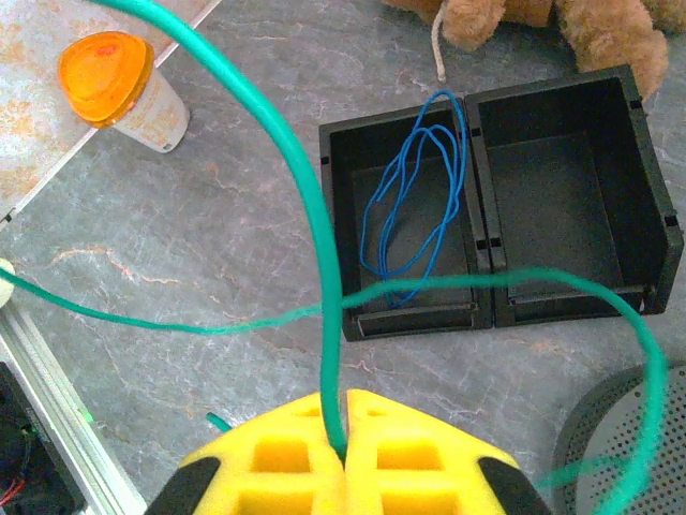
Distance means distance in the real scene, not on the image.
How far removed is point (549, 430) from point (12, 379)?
1.808ft

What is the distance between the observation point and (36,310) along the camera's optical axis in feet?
1.578

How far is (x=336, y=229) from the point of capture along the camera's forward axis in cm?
33.4

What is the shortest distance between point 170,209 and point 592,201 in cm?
42.5

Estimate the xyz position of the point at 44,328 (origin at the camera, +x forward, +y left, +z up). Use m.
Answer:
(0.472, 0.345, -0.085)

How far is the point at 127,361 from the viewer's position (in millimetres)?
436

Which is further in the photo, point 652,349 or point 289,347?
point 289,347

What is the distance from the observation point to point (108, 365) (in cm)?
44.1

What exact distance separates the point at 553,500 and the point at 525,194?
0.250m

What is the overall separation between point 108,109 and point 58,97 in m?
0.225

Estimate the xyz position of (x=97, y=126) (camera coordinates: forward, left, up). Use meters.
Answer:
(0.399, 0.241, 0.123)

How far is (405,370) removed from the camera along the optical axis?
36.8 cm

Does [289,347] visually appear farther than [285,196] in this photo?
No

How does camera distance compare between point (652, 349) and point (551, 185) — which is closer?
point (652, 349)

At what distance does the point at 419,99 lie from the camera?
42.9 centimetres

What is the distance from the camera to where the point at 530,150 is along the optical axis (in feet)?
1.267

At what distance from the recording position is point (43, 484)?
420 mm

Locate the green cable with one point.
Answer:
(311, 215)
